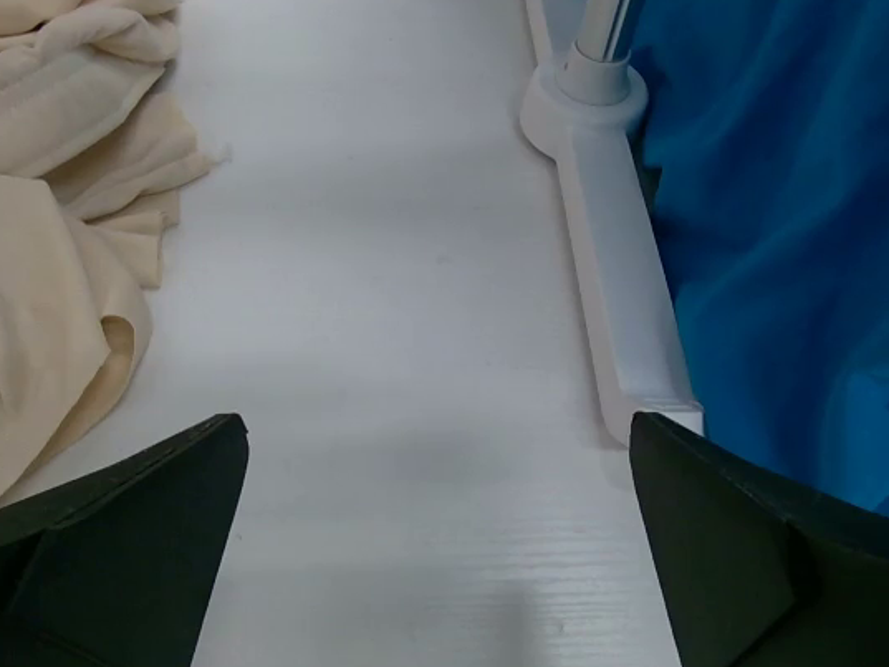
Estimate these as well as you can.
the blue garment located at [818, 199] left or right of hand ... right
the trousers located at [7, 282] horizontal side vs hand ... left
gripper advance needed to reach the trousers located at [7, 282] ... 4.0 inches
jaw tips to the blue garment located at [818, 199] forward along the gripper's pointing direction ... 2.9 inches
